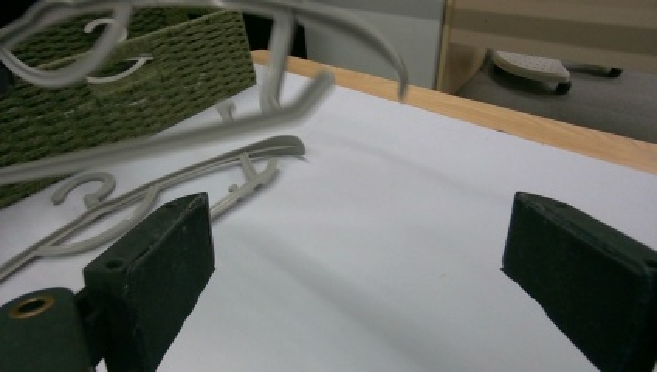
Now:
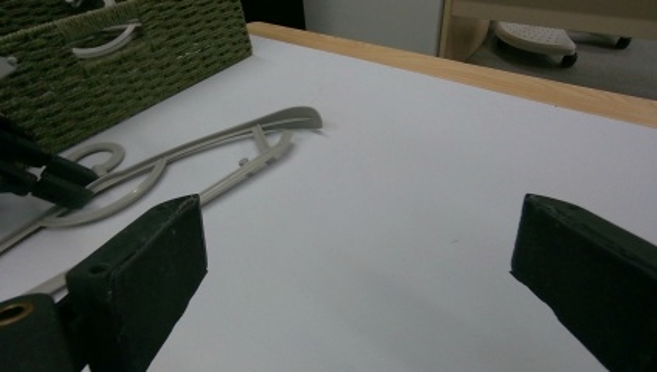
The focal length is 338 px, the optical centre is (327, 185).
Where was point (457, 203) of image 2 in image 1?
[447, 237]
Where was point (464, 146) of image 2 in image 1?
[454, 181]
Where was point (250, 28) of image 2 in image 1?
[254, 57]
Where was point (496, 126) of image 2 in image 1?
[486, 161]
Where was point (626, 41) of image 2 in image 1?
[618, 71]
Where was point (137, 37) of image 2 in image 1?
[147, 69]
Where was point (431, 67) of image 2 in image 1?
[426, 100]
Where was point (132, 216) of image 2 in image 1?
hidden
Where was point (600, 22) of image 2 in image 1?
[591, 54]
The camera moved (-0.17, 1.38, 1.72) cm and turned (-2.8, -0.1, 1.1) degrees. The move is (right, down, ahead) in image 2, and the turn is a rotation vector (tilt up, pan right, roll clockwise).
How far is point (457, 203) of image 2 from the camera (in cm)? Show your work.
Match in image 1: (447, 237)
Lens distortion: small
Without the rotation = (447, 237) rotated by (2.8, 0.1, -1.1) degrees = (448, 218)
Disparity in y = 218 − 203 = 15 px
Pixels from centre = 218 − 185 = 33 px
Depth = (focal length × move down − pixels from centre × move ahead) / disparity = (338 × 1.38 − 33 × 1.72) / 15 = (466.44 − 56.76) / 15 = 409.68 / 15 = 27.3 cm
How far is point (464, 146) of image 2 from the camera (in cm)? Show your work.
Match in image 1: (454, 181)
Lens distortion: small
Without the rotation = (454, 181) rotated by (2.8, 0.1, -1.1) degrees = (455, 162)
Disparity in y = 162 − 146 = 16 px
Pixels from centre = 162 − 185 = -23 px
Depth = (focal length × move down − pixels from centre × move ahead) / disparity = (338 × 1.38 − (-23) × 1.72) / 16 = (466.44 − (-39.56)) / 16 = 506 / 16 = 31.6 cm
